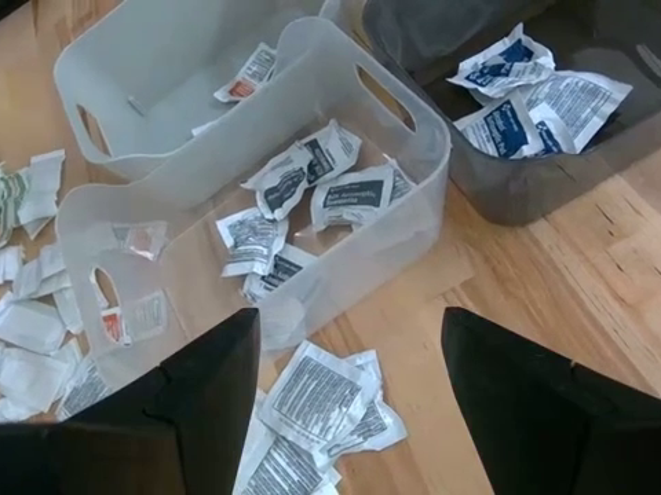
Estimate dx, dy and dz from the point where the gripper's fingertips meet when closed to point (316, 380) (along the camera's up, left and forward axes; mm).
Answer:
(-54, 15, 136)

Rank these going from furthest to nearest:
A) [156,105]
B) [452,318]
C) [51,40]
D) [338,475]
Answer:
[51,40] → [156,105] → [338,475] → [452,318]

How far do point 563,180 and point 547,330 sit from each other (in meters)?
0.075

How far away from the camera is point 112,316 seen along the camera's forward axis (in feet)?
1.014

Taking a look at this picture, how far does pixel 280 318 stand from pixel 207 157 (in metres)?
0.128

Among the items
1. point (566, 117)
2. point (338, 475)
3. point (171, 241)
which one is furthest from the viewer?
point (171, 241)

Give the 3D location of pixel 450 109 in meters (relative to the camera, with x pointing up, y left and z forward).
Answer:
(0.089, -0.077, 0.293)

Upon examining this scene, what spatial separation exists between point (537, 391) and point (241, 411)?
53 mm

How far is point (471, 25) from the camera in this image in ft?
0.995

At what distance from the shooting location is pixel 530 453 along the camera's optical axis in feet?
0.237

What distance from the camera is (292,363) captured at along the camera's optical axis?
25.8 cm

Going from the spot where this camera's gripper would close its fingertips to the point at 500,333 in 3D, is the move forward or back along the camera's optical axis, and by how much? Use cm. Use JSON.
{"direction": "back", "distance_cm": 2.0}

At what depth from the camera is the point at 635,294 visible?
0.729 ft

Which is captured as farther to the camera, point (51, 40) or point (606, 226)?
point (51, 40)

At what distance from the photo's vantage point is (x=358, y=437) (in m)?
0.230

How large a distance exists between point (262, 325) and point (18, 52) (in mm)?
520

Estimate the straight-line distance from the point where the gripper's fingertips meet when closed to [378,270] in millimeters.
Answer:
133

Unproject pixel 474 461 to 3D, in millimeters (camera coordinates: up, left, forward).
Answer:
(-102, -68, 214)

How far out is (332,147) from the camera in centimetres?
30.1

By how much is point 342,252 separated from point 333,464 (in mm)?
115

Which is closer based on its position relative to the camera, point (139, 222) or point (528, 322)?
point (528, 322)

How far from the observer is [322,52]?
10.30 inches

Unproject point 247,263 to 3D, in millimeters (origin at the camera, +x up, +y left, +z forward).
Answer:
(-10, 52, 277)

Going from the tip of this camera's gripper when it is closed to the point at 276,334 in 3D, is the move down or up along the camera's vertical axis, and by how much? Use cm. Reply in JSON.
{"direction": "down", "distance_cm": 2.8}

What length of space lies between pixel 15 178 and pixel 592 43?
0.469m

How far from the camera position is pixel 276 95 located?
28.0 cm

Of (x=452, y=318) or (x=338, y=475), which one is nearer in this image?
(x=452, y=318)
